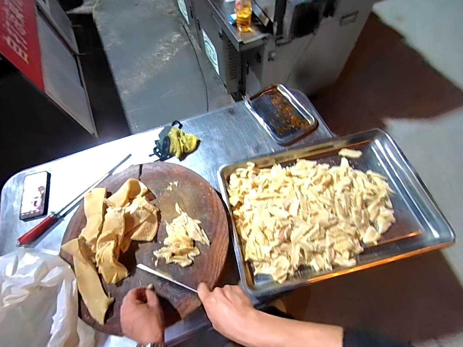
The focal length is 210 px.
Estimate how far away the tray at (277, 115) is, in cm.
83.7
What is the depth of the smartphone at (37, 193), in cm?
73.6
